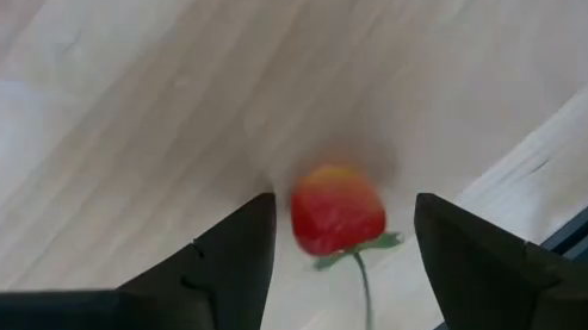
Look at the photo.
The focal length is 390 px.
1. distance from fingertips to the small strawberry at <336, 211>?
0.005 m
